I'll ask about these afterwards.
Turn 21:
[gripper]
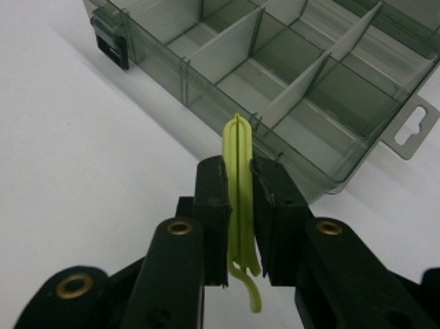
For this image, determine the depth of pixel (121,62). 18.7 cm.
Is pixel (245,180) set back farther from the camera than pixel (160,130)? No.
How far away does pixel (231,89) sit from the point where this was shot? 19.9 cm.
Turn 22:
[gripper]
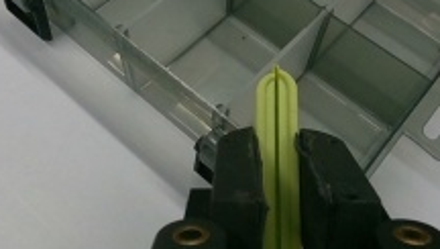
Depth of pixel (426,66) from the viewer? 21.2 cm.
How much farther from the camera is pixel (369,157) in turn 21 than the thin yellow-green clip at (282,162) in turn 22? 10.1 cm.
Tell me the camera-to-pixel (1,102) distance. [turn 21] 17.8 cm.
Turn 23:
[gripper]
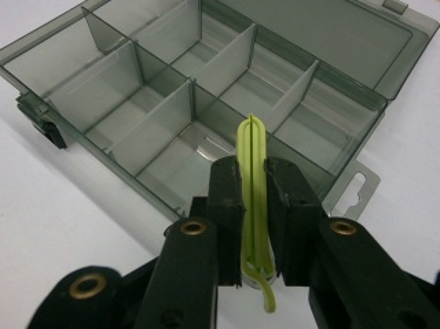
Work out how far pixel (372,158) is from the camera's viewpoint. 20.0 cm.
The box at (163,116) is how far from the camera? 17.1 cm.
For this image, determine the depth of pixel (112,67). 18.3 cm.
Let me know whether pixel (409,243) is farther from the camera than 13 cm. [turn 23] Yes.
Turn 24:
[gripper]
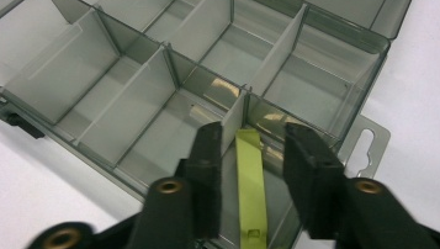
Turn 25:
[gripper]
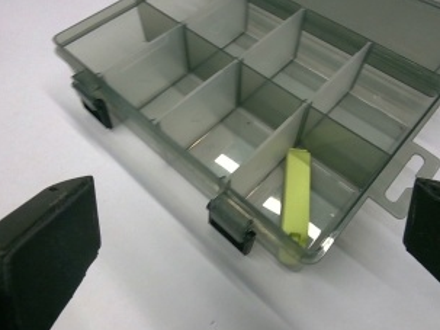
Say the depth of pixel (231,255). 16.5 cm.
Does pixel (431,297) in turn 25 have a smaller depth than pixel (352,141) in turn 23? Yes.
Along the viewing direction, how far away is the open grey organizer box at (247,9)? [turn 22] 20.7 cm.
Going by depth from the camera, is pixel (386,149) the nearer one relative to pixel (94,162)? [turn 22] Yes.
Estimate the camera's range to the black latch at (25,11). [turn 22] 18.8 cm.
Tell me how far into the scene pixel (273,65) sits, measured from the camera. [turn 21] 20.2 cm.
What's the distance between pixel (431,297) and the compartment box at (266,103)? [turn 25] 13.2 cm.
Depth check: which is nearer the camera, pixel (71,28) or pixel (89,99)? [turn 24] Pixel (71,28).
